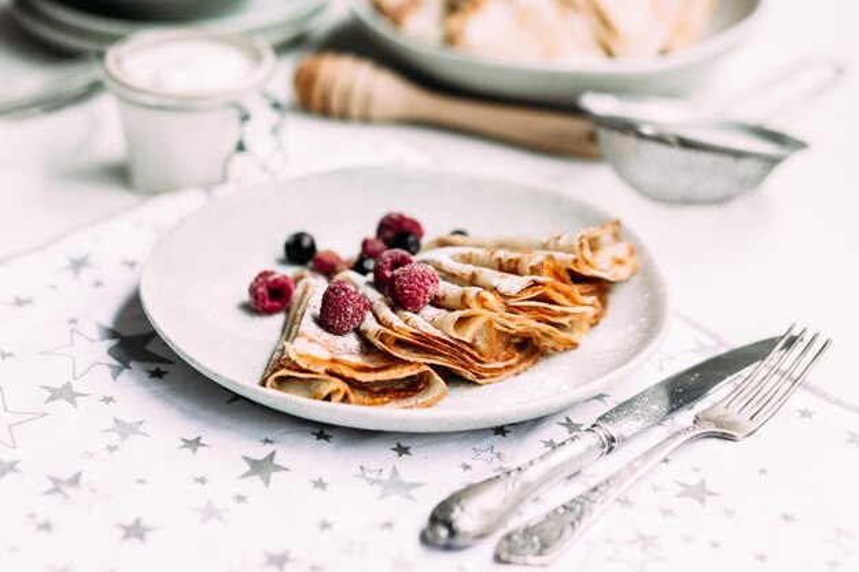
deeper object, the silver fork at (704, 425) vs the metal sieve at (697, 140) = The metal sieve.
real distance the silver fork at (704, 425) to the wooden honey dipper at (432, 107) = 32.4 centimetres.
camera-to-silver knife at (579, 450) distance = 57.0 centimetres.
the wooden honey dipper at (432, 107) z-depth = 86.0 centimetres.
